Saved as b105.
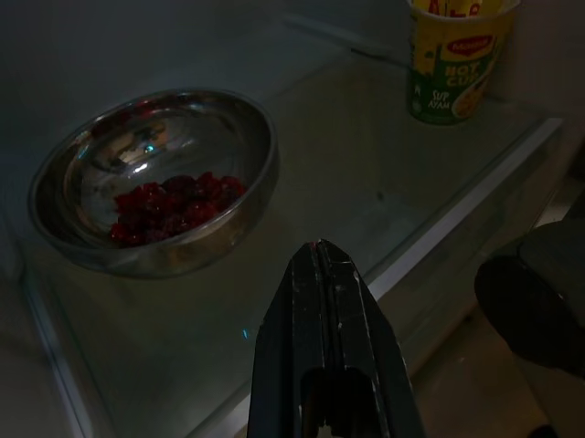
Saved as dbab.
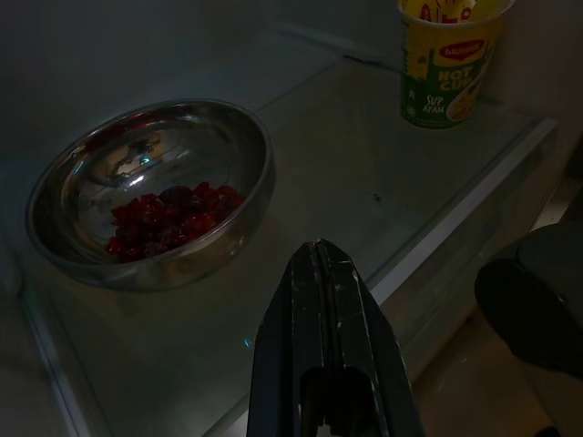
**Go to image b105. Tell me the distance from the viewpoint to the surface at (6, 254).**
The camera is separated from the surface at (6, 254) by 29.2 centimeters.

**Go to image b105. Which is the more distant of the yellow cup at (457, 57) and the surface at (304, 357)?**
Of the two, the yellow cup at (457, 57) and the surface at (304, 357), the farther is the yellow cup at (457, 57).

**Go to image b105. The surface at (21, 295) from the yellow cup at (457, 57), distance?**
In the real scene, the surface at (21, 295) and the yellow cup at (457, 57) are separated by 38.6 centimeters, point to point.

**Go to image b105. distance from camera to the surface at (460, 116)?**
Along the camera's viewing axis, the surface at (460, 116) is 34.4 centimeters out.

